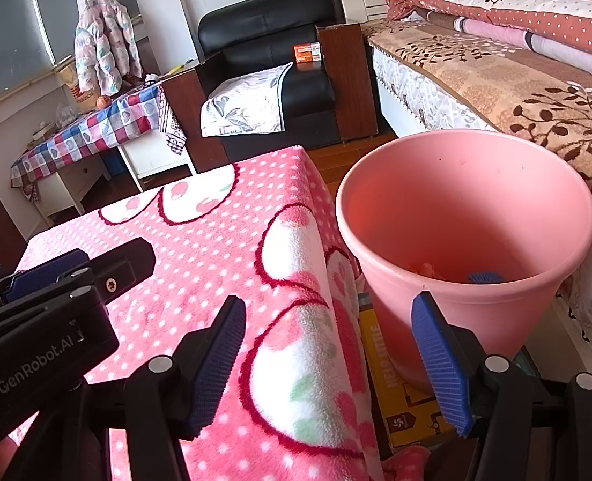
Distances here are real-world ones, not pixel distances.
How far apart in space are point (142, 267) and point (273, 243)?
16.4 cm

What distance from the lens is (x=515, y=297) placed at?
15.8 centimetres

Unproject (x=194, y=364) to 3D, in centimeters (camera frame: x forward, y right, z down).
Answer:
(8.2, -2.8, 3.3)

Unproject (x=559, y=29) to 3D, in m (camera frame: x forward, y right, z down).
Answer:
(0.374, 0.490, -0.391)

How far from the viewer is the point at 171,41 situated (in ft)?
5.425

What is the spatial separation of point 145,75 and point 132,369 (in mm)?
1913

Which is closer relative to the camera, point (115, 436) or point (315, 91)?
point (115, 436)

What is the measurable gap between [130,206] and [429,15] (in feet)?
4.320

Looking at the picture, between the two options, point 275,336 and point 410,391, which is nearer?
point 275,336

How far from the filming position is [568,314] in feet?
1.079

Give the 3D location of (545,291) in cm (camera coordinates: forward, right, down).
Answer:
(15.9, 15.1, 3.5)

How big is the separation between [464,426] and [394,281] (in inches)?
5.44

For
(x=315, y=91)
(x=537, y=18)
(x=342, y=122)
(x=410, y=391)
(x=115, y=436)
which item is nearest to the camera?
(x=115, y=436)

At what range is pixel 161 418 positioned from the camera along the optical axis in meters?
0.061

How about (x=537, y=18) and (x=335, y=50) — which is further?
(x=335, y=50)

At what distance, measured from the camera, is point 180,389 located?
0.243 feet

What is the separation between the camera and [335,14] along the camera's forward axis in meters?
1.510

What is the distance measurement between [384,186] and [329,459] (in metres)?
0.256

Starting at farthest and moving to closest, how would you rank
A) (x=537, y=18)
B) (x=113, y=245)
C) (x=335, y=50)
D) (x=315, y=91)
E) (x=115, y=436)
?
(x=315, y=91) > (x=335, y=50) > (x=537, y=18) > (x=113, y=245) > (x=115, y=436)

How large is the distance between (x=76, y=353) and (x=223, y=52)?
1.879 meters

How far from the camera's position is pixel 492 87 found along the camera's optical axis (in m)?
0.437

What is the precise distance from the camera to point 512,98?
0.387 meters

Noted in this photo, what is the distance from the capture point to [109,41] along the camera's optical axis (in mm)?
1371
